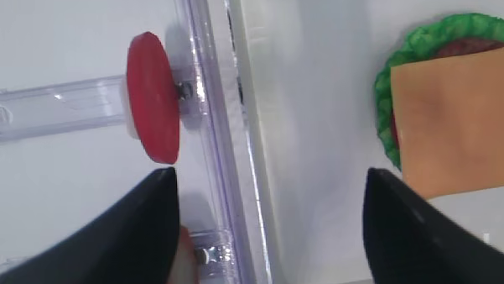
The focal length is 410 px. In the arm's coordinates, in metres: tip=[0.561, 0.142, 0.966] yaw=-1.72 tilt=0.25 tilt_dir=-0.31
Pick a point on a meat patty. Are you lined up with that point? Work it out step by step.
Meat patty: at (463, 46)
Going straight down, the gripper lands at: (258, 97)
Error right in the picture ≈ 0.129 m
Error up in the picture ≈ 0.037 m
Picture right, in the arm's axes = (cos(yaw), sin(yaw)) = (cos(-1.72), sin(-1.72)) = (-0.149, -0.989)
Picture up, in the arm's axes = (-sin(yaw), cos(yaw)) = (0.989, -0.149)
Move = error right · picture right + error up · picture up = 0.129 · (-0.149, -0.989) + 0.037 · (0.989, -0.149) = (0.017, -0.133) m
Goal = tip + move = (0.561, 0.142) + (0.017, -0.133) = (0.578, 0.009) m
Length of the move = √(0.017² + (-0.133)²) = 0.134 m
Lined up (within 0.02 m)? 0.134 ≥ 0.02, so no
